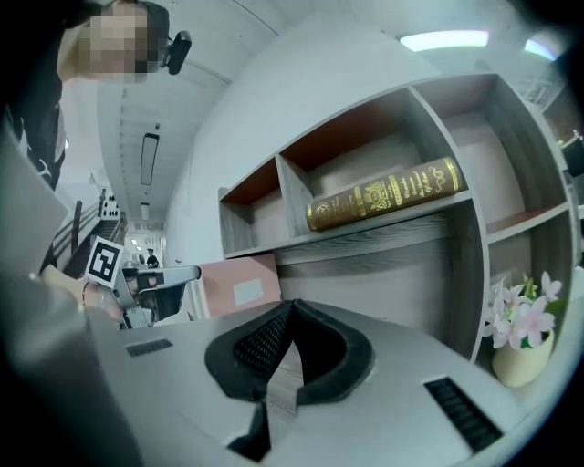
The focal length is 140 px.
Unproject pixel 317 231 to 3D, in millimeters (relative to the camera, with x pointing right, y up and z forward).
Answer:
(39, 3, 222)

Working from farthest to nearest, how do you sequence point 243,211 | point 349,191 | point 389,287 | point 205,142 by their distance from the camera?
point 205,142 > point 243,211 > point 389,287 > point 349,191

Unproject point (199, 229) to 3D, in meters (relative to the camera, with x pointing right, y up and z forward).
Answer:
(-0.774, 0.029, 1.011)

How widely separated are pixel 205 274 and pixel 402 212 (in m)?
0.397

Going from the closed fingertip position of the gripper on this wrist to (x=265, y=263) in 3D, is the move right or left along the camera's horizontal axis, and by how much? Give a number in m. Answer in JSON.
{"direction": "left", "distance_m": 0.078}

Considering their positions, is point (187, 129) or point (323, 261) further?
point (187, 129)

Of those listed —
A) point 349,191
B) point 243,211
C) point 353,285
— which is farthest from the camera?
point 243,211

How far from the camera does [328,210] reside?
0.197 m

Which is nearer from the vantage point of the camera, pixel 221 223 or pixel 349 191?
pixel 349 191

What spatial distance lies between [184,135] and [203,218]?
166.0 cm

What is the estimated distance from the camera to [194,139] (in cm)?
142.4

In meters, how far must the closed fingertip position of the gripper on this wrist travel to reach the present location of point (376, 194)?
0.161

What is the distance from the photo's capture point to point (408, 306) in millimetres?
239

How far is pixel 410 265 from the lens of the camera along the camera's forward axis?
0.801ft

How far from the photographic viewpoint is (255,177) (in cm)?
37.7

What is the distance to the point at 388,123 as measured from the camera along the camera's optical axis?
219mm

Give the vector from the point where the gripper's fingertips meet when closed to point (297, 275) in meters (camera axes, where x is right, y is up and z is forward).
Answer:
(0.022, -0.080, 0.315)

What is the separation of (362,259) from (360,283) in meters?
0.061

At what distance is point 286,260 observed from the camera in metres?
0.434

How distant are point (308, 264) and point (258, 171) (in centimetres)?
29.9

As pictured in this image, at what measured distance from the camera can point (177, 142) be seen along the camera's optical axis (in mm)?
1505

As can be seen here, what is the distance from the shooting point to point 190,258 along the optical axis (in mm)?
1222

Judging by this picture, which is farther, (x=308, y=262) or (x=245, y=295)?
(x=308, y=262)

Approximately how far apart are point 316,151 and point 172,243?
304.1 cm

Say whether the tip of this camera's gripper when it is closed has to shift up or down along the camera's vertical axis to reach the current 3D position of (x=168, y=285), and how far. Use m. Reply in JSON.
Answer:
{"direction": "down", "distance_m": 0.025}

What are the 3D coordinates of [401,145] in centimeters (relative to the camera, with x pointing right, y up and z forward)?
(25.6, 20.6, 24.1)

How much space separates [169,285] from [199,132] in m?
2.050
